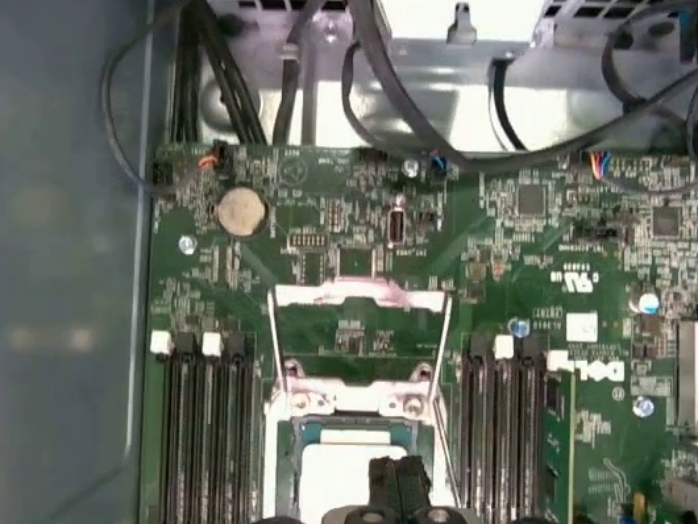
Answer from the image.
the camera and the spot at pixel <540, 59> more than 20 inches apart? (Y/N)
N
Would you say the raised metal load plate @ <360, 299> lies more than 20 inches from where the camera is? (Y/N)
N
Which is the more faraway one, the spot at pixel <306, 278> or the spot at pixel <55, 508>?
spot at pixel <306, 278>
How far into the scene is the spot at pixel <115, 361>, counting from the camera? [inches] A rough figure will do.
8
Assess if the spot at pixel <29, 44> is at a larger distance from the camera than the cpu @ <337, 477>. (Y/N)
N
